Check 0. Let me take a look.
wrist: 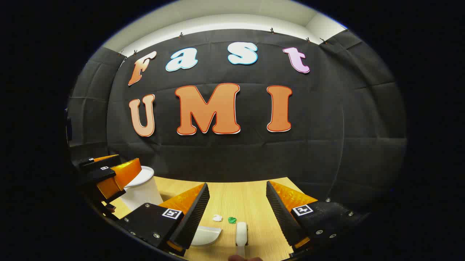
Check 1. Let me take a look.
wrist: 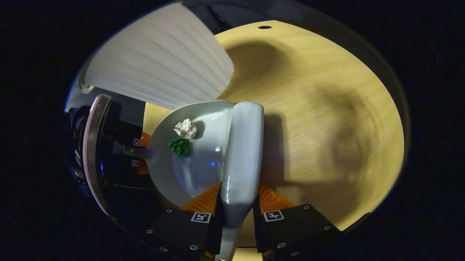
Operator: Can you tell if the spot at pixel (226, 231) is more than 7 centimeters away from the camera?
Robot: Yep
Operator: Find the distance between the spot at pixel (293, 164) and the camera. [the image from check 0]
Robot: Approximately 62.5 centimeters
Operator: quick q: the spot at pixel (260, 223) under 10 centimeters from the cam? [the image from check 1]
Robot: Yep
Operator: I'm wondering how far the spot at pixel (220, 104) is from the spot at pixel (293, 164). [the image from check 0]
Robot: Approximately 55.5 centimeters
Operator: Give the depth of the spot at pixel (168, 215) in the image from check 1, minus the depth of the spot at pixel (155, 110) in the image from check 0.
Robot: -48.3 centimeters
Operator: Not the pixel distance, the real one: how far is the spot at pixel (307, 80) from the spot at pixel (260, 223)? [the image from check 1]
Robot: Approximately 21.3 centimeters
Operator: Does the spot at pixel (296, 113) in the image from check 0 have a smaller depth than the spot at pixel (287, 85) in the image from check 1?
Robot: Nope
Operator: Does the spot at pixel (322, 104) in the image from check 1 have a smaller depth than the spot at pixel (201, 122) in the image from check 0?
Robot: Yep
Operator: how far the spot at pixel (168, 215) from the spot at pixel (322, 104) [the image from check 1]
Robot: Approximately 22.0 centimeters
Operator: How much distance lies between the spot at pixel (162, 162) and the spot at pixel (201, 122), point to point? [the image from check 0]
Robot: Approximately 37.7 centimeters
